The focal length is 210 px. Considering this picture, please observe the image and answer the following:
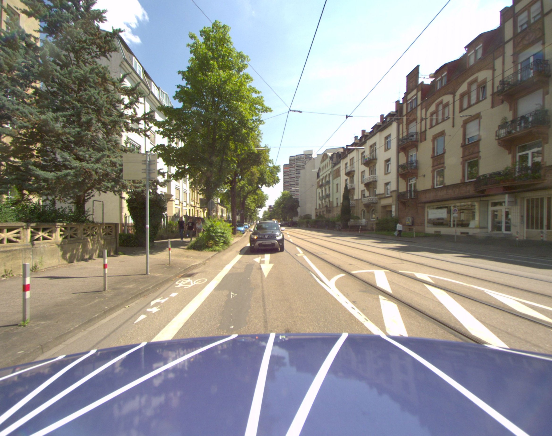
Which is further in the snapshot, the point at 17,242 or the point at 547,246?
the point at 547,246

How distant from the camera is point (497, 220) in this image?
2180 cm

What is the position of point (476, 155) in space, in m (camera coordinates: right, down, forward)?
(17.86, -5.56, 19.59)

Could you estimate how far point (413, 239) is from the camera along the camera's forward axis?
18942 mm

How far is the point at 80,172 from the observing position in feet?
22.3

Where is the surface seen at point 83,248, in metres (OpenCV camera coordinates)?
(-7.06, 1.14, 7.70)

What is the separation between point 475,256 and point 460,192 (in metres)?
13.4

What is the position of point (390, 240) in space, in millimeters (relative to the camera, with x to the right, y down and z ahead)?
(10743, 2103, 20288)

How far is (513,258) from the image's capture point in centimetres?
1066

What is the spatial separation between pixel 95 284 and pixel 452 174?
28.4 meters

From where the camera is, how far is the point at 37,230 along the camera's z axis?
609 cm

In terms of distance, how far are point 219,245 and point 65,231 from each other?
268 inches

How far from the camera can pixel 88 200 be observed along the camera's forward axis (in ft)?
33.7

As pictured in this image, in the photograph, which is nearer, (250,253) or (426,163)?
(250,253)

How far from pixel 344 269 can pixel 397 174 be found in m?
28.2

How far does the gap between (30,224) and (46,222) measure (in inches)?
17.4

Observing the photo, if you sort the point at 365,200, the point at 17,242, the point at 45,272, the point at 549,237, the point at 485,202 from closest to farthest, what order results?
1. the point at 17,242
2. the point at 45,272
3. the point at 549,237
4. the point at 485,202
5. the point at 365,200

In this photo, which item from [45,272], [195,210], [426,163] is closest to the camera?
[45,272]

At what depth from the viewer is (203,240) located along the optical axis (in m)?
12.0

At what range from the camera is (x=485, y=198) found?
18.7 m

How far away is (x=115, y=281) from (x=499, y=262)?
14171mm

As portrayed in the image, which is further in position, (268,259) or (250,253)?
(250,253)

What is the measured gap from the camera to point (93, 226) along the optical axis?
827cm
